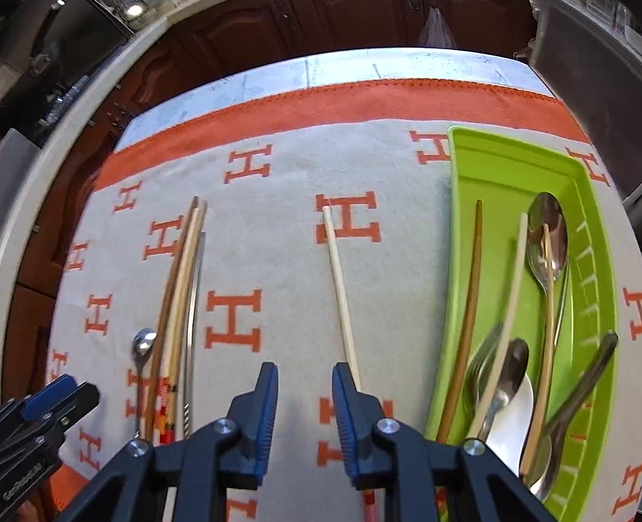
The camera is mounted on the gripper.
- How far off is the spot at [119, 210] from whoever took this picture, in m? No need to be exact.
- Maybe 0.29 metres.
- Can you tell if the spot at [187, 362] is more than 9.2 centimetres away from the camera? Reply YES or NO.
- YES.
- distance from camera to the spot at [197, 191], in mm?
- The depth is 261 millimetres.
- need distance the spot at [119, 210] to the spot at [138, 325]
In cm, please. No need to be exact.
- Just about 17 centimetres.
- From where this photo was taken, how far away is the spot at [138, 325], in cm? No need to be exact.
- About 21 centimetres from the camera.
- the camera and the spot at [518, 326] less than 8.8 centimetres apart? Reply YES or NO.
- NO.
